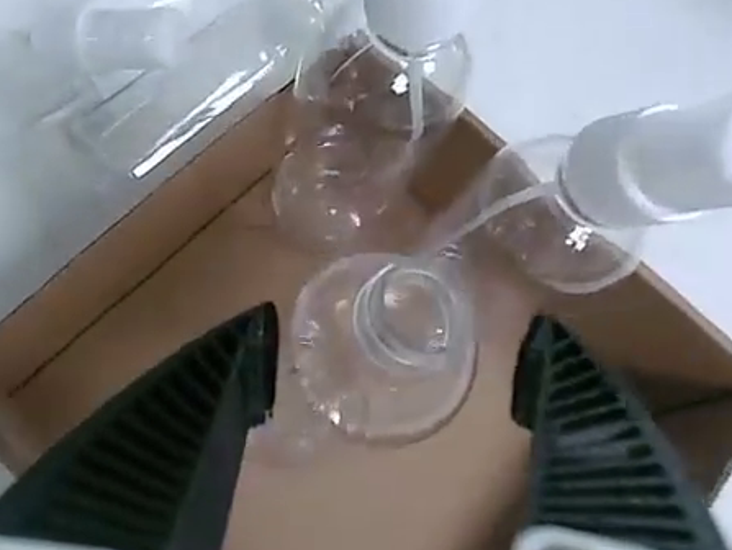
Estimate how far from the lens point (x=667, y=139) is. (in mm) Roughly is fine. Just the number. 129
Find the distance between point (x=629, y=360) and the camera. (in mm) Roughly is fine. Just the number. 258
Point (x=135, y=516) — depth in mm? Roughly is fine. Just the number. 86
How far back from point (x=429, y=25) is point (x=31, y=174) along the optical axis in mm? Roughly is fine. Just the number. 95
What's the camera's distance to point (x=10, y=10) in mm? Roughly is fine. Just the number. 265
